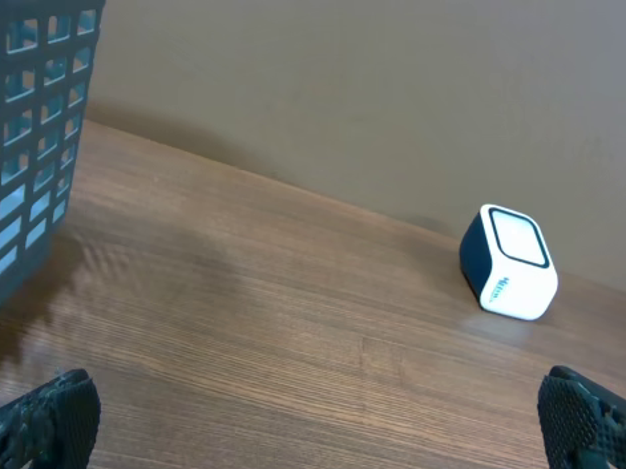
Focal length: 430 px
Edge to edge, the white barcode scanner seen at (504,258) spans 0.117m.
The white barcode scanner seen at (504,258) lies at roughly 0.485m from the camera.
